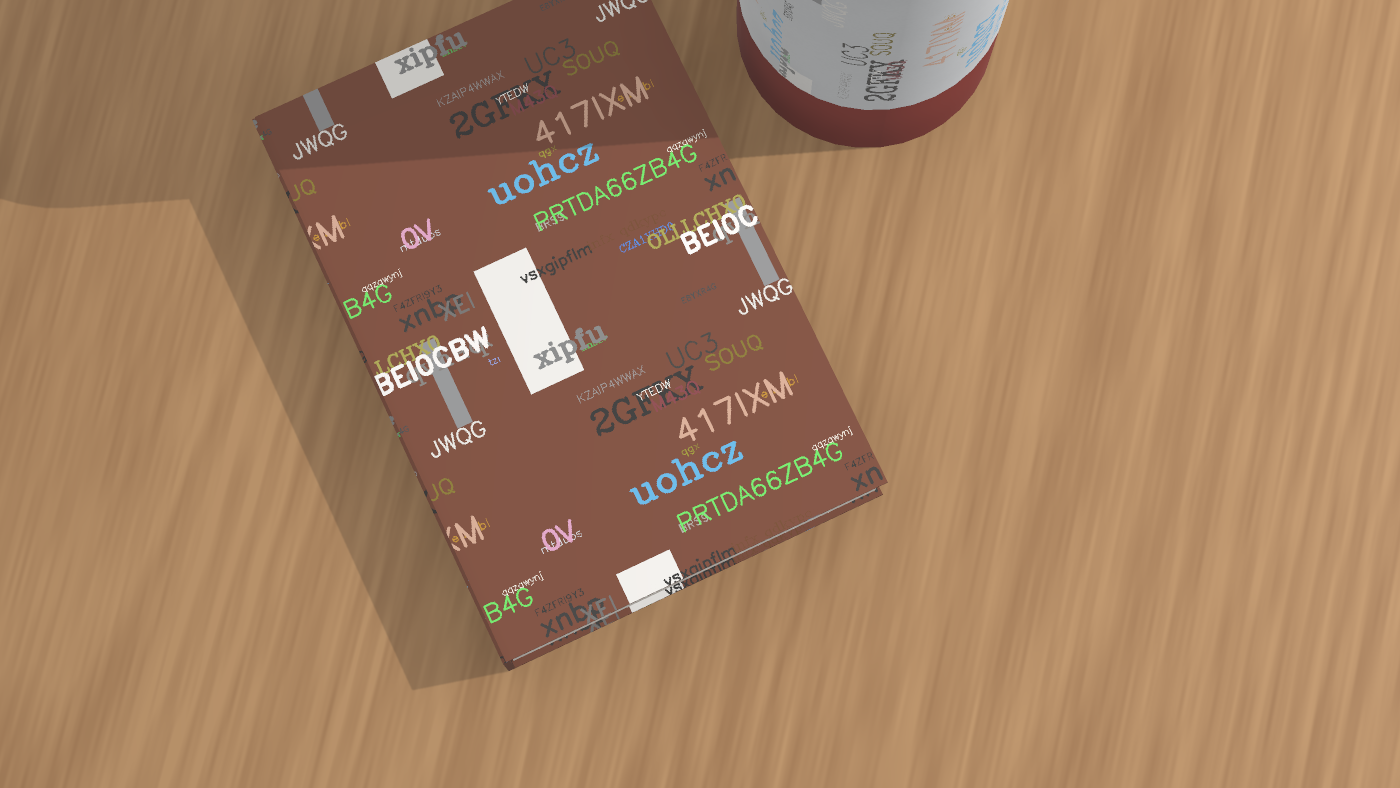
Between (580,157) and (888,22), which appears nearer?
(888,22)

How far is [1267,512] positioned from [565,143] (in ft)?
0.739

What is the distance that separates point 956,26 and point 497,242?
150 millimetres

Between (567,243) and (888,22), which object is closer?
(888,22)

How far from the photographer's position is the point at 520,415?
2.619ft

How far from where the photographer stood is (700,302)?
0.804 meters

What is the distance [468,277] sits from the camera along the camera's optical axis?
0.805m

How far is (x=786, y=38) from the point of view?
765 millimetres

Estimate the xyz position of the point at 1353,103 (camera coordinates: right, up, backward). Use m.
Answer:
(0.191, 0.085, -0.838)

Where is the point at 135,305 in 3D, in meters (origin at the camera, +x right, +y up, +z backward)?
(-0.163, 0.026, -0.829)

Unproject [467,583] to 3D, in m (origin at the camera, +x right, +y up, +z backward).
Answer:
(-0.064, -0.052, -0.791)

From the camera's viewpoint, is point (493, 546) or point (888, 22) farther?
point (493, 546)

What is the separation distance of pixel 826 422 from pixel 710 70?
0.381ft

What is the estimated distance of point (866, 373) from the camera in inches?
32.46

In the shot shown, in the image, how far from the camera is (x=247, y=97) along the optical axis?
0.840 m

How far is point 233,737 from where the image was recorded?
0.807 metres

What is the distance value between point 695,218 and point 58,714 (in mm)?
227

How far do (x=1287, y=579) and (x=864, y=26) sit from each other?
21.1 centimetres

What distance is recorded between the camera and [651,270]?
806mm

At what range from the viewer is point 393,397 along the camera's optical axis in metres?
0.799
